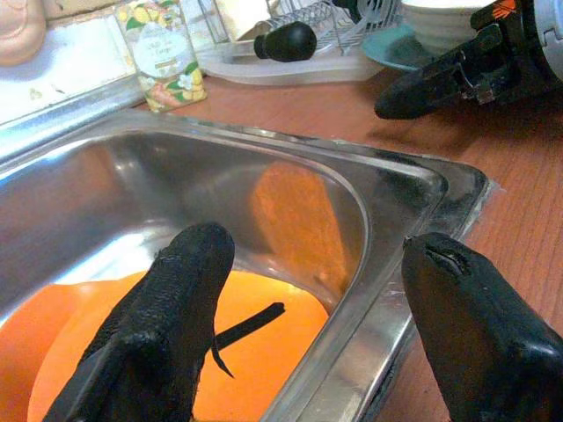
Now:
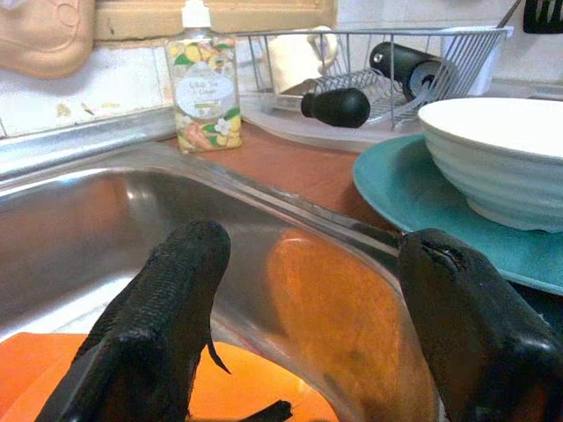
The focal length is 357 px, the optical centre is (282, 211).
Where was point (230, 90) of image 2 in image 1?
[185, 45]
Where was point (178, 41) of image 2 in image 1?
[125, 5]
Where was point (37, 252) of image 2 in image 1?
[45, 223]
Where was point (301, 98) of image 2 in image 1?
[253, 41]
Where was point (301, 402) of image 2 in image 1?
[292, 300]
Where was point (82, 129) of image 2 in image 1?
[57, 109]
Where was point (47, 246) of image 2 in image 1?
[52, 217]
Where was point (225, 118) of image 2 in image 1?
[186, 73]
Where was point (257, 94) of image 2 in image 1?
[214, 46]
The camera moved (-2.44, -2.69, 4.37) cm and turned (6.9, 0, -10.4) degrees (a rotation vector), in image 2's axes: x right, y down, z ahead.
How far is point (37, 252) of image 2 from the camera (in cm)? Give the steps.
Same point in image 1: (45, 223)
Lens distortion: small
Without the rotation = (45, 223) rotated by (-6.9, 0, 10.4) degrees = (42, 223)
Disparity in y = 223 - 252 = -29 px
Pixels from centre = 223 - 211 = 12 px
Depth = (focal length × move down - pixels from centre × move ahead) / disparity = (357 × (-2.69) - 12 × 4.37) / (-29) = (-960.33 - 52.44) / (-29) = -1012.77 / (-29) = 34.9 cm
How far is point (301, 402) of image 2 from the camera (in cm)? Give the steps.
Same point in image 1: (292, 300)
Lens distortion: small
Without the rotation = (292, 300) rotated by (-6.9, 0, 10.4) degrees = (272, 347)
Disparity in y = 347 - 402 = -55 px
Pixels from centre = 347 - 211 = 136 px
Depth = (focal length × move down - pixels from centre × move ahead) / disparity = (357 × (-2.69) - 136 × 4.37) / (-55) = (-960.33 - 594.32) / (-55) = -1554.65 / (-55) = 28.3 cm
